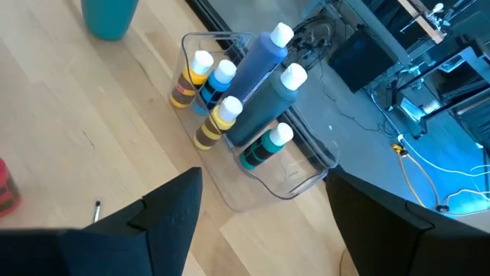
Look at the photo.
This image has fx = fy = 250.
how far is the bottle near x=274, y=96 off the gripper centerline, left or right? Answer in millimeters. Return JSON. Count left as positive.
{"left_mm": -29}
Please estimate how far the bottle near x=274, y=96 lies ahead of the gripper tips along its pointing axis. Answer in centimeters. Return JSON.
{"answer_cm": 22.6}
